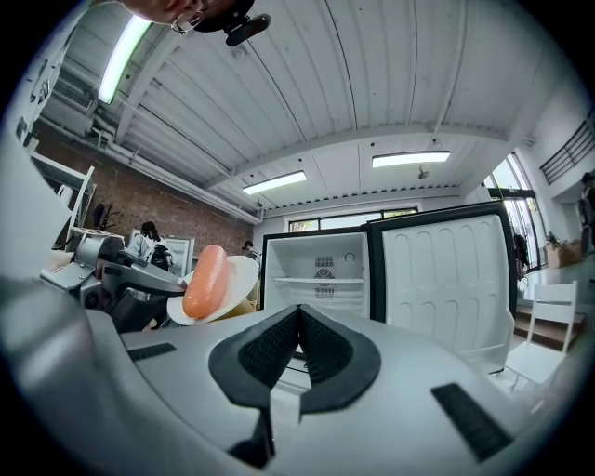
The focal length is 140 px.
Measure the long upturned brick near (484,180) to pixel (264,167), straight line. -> Not visible
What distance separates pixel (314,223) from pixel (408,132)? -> Approx. 2.93 m
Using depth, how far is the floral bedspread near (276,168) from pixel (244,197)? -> Not visible
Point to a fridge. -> (320,271)
